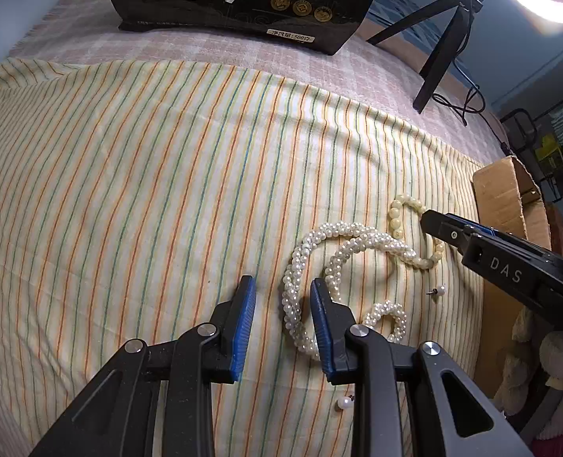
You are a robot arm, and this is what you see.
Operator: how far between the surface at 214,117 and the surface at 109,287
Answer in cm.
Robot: 11.4 cm.
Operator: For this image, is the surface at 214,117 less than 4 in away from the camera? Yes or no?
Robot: No.
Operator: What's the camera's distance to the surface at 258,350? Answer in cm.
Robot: 11.3 cm.
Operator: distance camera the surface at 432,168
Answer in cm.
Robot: 19.2 cm.
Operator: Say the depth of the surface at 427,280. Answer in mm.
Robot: 157 mm.
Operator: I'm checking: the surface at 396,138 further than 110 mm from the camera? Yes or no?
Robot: Yes.
